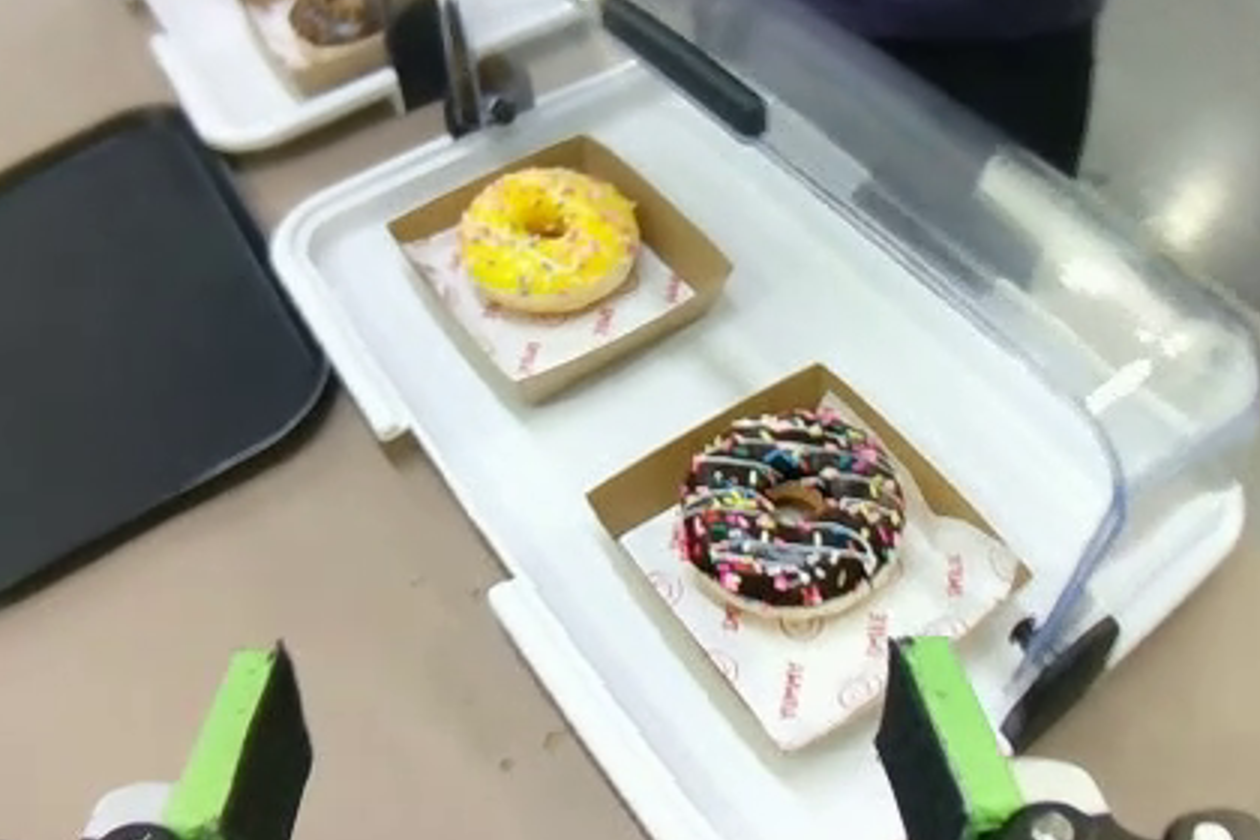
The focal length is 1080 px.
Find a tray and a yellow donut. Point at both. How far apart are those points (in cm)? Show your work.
Tray: at (730, 808), depth ≈ 38.5 cm
Yellow donut: at (550, 238), depth ≈ 57.6 cm
Gap in the image plane ≈ 24.6 cm
Depth gap = 57.6 - 38.5 = 19.1 cm
Distance = √(gap in the image plane² + depth gap²) = √(24.6² + 19.1²) = 31.1 cm
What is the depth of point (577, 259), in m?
0.539
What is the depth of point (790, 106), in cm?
37.5
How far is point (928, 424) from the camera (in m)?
0.507
